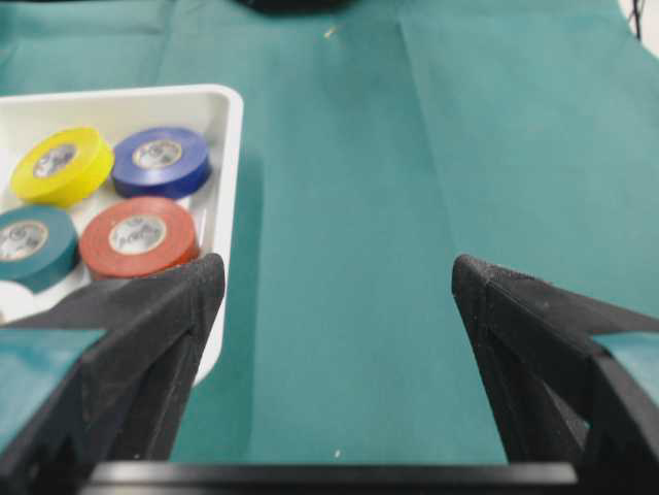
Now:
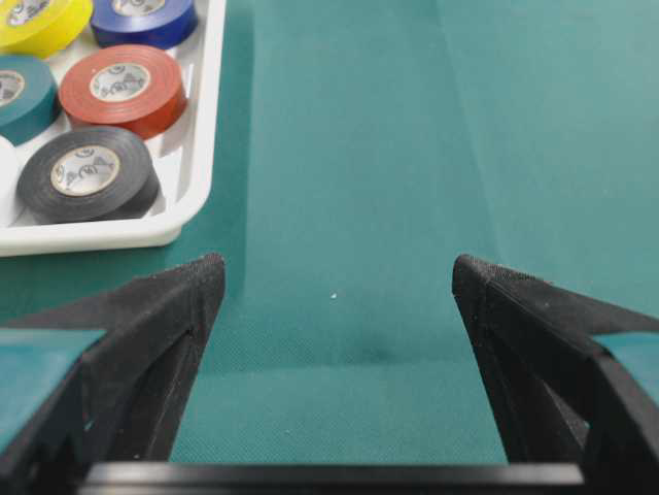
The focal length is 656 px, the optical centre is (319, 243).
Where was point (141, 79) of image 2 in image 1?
[157, 232]
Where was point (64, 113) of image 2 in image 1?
[83, 263]
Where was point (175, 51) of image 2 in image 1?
[190, 202]
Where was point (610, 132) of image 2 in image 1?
[599, 288]
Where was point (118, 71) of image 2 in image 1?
[136, 223]
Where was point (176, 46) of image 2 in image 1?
[191, 197]
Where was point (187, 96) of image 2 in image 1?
[200, 244]
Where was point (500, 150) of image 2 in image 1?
hidden
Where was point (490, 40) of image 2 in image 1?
[484, 194]
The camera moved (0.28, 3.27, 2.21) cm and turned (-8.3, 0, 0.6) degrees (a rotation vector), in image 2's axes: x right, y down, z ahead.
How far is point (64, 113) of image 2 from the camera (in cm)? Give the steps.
Same point in image 1: (83, 263)
Lens distortion: small
Corrected for the turn = (83, 263) rotated by (8.3, 0, -0.6) degrees = (81, 170)
Disparity in y = 170 − 113 = 57 px
Pixels from centre = 170 − 243 = -73 px
Depth = (focal length × move down − pixels from centre × move ahead) ÷ disparity = (656 × 3.27 − (-73) × 2.21) ÷ 57 = (2145.12 − (-161.33)) ÷ 57 = 2306.45 ÷ 57 = 40.5 cm
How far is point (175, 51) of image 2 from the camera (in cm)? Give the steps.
Same point in image 1: (190, 202)
Lens distortion: small
Corrected for the turn = (190, 202) rotated by (8.3, 0, -0.6) degrees = (187, 106)
Disparity in y = 106 − 51 = 55 px
Pixels from centre = 106 − 243 = -137 px
Depth = (focal length × move down − pixels from centre × move ahead) ÷ disparity = (656 × 3.27 − (-137) × 2.21) ÷ 55 = (2145.12 − (-302.77)) ÷ 55 = 2447.89 ÷ 55 = 44.5 cm
